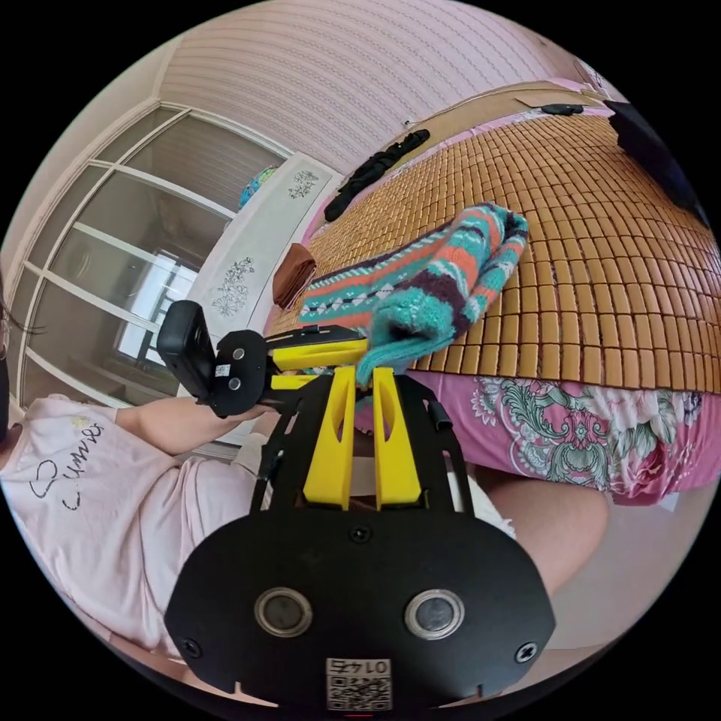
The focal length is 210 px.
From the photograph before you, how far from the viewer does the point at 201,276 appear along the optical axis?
99.7 centimetres

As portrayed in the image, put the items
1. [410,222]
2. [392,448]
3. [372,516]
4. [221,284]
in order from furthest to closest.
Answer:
[221,284] → [410,222] → [392,448] → [372,516]

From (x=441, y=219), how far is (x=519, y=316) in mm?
311

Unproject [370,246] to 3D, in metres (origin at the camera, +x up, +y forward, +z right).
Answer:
(0.352, 0.548, 0.030)

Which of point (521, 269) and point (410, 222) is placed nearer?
point (521, 269)

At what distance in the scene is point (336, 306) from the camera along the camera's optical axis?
45.6cm

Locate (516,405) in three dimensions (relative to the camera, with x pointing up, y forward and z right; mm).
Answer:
(-40, 189, 170)

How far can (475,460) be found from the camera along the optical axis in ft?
0.735

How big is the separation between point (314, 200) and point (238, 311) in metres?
1.078

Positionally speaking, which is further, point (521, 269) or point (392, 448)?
point (521, 269)

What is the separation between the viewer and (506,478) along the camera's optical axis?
0.655ft

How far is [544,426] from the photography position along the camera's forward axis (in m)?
0.160

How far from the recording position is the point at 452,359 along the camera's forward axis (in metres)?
0.264

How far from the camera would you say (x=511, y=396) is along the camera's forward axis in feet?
0.644

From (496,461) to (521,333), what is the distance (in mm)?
153

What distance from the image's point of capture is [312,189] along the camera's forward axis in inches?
52.12

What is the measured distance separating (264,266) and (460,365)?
4.516ft

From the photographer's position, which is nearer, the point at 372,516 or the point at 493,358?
the point at 372,516

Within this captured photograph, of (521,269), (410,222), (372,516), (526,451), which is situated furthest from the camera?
(410,222)

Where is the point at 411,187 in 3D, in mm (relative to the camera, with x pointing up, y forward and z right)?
(577, 509, 165)

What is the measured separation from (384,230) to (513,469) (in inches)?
24.79

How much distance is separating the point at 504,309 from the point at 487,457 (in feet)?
0.601

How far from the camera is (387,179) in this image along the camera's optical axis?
69.2cm
